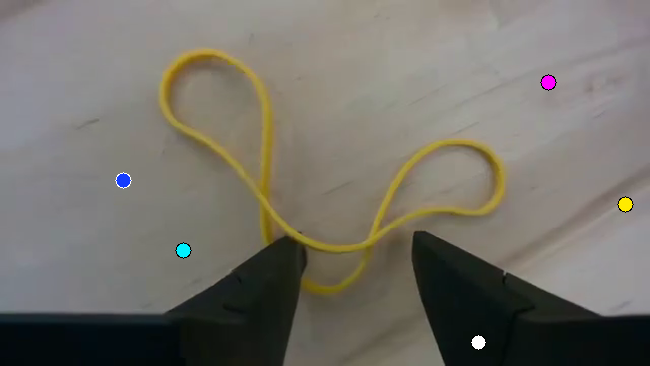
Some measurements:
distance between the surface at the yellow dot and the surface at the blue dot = 7 inches
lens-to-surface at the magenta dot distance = 4 inches
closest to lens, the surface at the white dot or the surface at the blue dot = the surface at the white dot
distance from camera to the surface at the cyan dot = 4 inches
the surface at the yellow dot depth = 4 inches
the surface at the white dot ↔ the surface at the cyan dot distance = 3 inches
